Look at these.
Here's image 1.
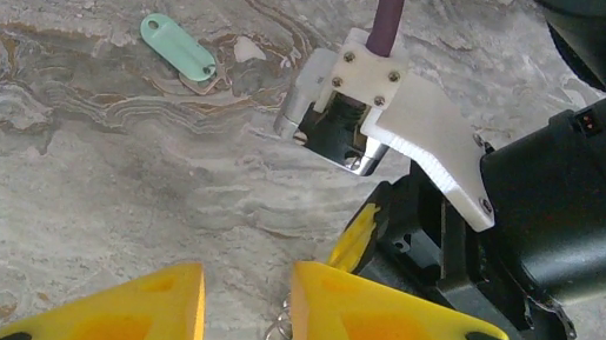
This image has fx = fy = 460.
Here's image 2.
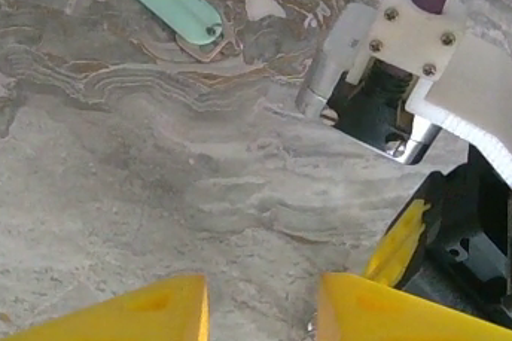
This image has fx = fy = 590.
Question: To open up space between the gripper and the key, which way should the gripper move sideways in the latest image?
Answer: Right.

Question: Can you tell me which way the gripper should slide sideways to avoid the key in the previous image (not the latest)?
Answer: Right.

